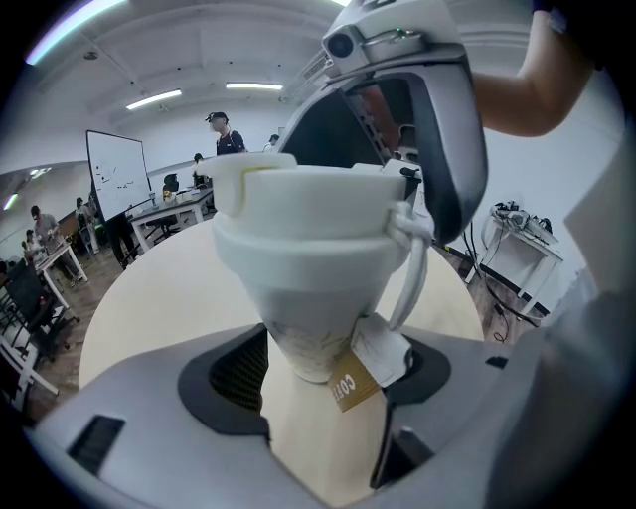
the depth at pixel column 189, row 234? Close to 20.1 in.
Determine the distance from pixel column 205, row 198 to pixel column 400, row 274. 73.5 in
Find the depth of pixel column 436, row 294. Looks like 9.4 in.
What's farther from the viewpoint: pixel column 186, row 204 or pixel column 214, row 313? Pixel column 186, row 204 lies farther out.
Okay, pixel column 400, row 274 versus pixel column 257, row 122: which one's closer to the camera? Pixel column 400, row 274 is closer to the camera.
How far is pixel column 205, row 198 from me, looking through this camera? 53.7 in.
